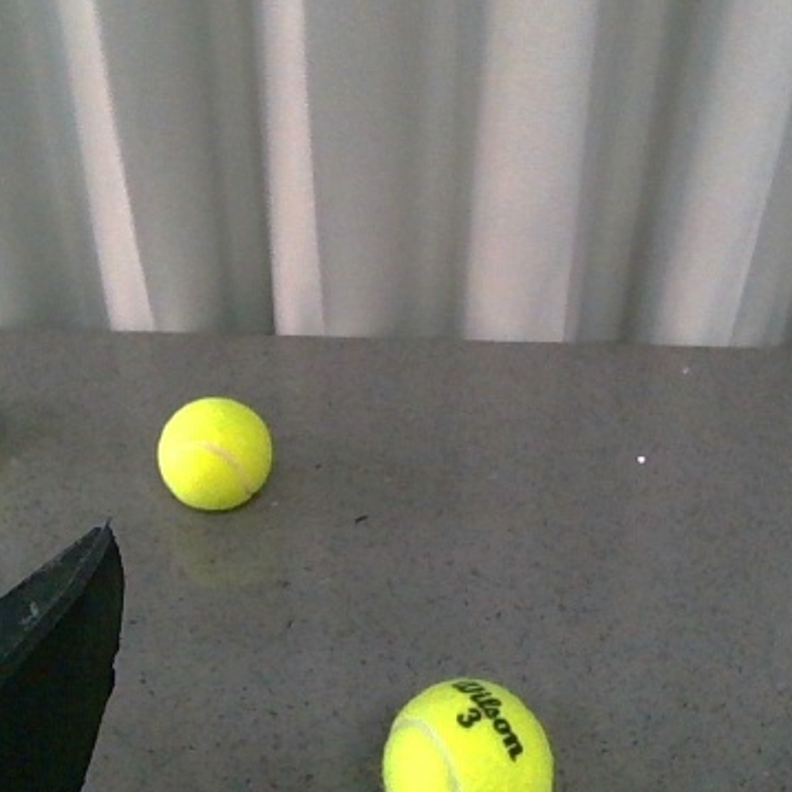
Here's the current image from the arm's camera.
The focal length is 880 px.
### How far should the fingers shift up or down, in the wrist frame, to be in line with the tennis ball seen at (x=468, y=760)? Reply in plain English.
22.1 cm down in the wrist view.

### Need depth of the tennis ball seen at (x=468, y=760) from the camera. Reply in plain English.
It's 32.5 cm away.

